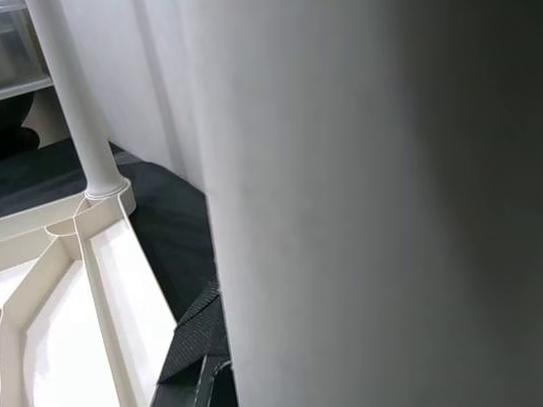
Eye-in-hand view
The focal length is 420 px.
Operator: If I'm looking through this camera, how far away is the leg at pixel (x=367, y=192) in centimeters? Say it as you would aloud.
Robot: four centimetres
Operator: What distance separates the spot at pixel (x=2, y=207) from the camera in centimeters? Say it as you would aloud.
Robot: fifty-seven centimetres
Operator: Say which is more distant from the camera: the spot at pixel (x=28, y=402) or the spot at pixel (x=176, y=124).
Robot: the spot at pixel (x=176, y=124)
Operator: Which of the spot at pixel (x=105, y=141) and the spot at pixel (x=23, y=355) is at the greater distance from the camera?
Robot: the spot at pixel (x=105, y=141)
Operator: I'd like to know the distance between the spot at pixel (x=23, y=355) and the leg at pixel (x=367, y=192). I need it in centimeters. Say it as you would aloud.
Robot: forty centimetres
